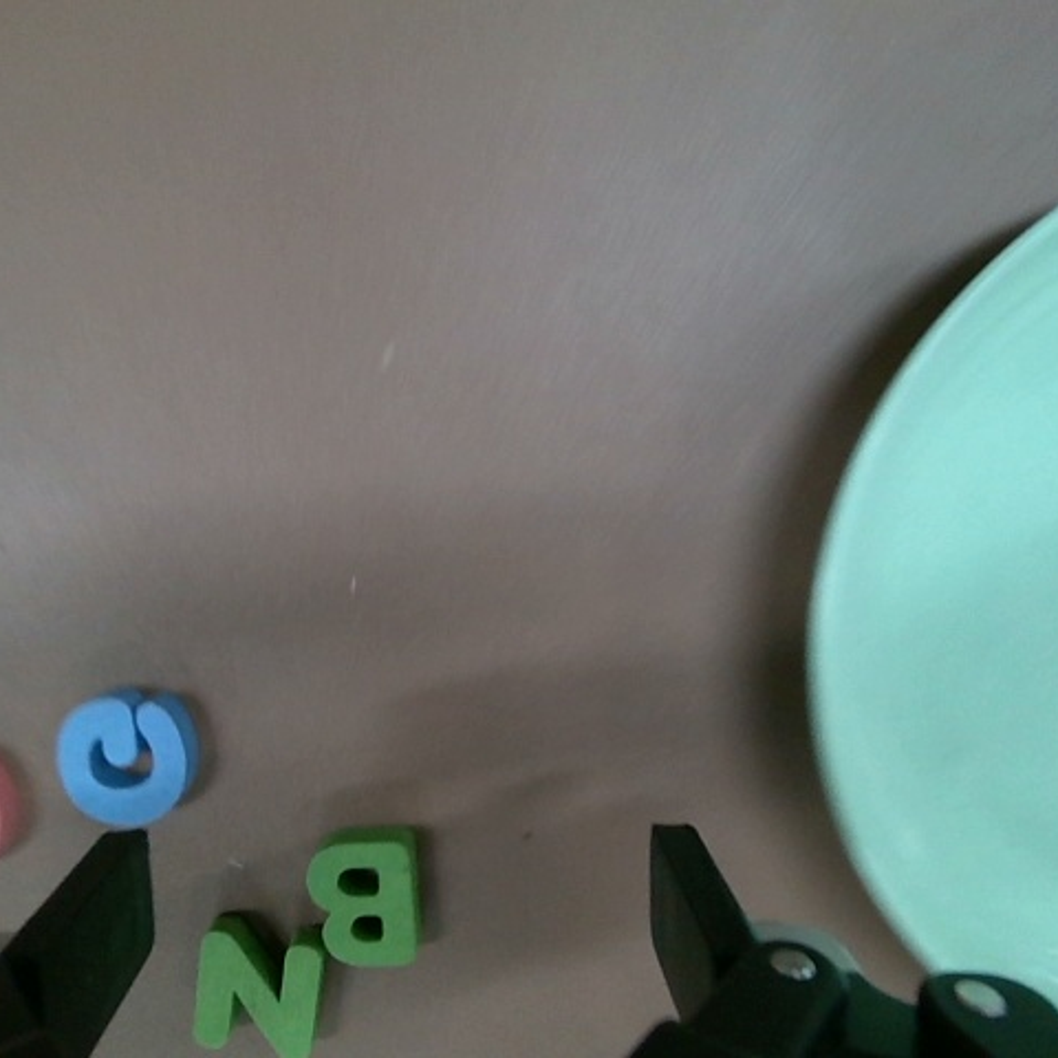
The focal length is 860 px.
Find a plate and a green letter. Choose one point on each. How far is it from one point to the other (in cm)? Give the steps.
Plate: at (984, 611), depth ≈ 18.5 cm
Green letter: at (360, 880), depth ≈ 20.3 cm
Difference in the image plane ≈ 15.3 cm
Depth difference = 20.3 − 18.5 = 1.8 cm
Straight-line distance = √(difference in the image plane² + depth difference²) = √(15.3² + 1.8²) = 15.4 cm
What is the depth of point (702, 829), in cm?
19.8
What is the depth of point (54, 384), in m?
0.197
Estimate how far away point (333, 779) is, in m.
0.204
